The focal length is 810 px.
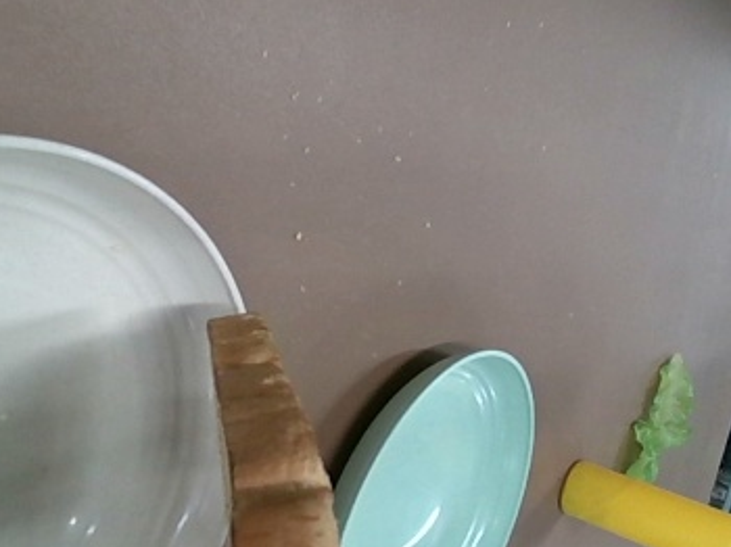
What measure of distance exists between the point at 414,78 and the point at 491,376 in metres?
0.189

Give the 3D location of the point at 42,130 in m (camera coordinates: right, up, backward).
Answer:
(-0.093, 0.041, -0.231)

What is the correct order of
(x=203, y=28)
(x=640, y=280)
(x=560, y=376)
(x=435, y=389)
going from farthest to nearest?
(x=640, y=280) > (x=560, y=376) > (x=435, y=389) > (x=203, y=28)

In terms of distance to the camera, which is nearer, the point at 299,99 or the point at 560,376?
the point at 299,99

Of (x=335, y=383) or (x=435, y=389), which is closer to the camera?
(x=335, y=383)

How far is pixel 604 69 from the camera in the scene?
21.60 inches

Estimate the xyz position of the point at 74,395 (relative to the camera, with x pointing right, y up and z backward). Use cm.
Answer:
(-9.2, -3.9, -25.3)

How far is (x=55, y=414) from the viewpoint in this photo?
0.817ft

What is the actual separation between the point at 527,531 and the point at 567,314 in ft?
0.601

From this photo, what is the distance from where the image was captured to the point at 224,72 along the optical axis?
0.923 ft

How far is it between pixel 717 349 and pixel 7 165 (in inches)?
41.04

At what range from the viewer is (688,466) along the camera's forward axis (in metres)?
1.111

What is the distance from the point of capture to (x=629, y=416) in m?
0.815

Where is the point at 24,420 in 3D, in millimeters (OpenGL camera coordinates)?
(-103, -45, -240)

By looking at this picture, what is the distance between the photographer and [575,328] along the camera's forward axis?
0.623 metres

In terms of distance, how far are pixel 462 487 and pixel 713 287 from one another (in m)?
0.587

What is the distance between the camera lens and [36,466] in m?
0.247

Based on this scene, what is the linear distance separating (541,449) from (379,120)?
1.190ft

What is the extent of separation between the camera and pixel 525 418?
51.6 cm

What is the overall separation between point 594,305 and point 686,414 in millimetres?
381

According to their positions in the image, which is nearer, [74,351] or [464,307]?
[74,351]

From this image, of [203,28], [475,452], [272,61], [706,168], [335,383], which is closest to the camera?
[203,28]

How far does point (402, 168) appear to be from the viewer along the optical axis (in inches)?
15.13
